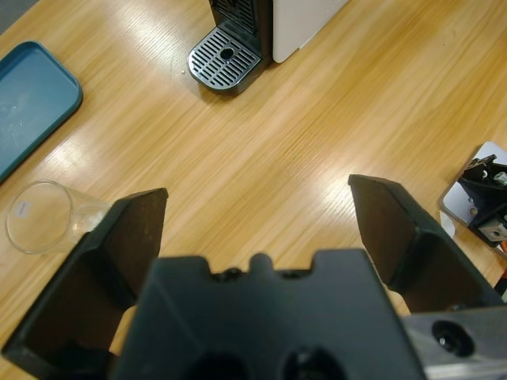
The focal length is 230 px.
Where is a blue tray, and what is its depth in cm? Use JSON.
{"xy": [28, 99], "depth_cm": 33.4}
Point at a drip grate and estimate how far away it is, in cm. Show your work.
Pixel: (226, 65)
Opposite edges: (201, 81), (239, 42)
Size in the image = sqrt((239 - 201)^2 + (81 - 42)^2) = 54 px
Real size: about 7.4 cm
Distance = focal length * real size / size in the image = 230 * 7.4 / 54 = 31.5 cm
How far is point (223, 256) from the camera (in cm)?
28.6
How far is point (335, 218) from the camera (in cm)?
28.8
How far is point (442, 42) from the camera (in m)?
0.326
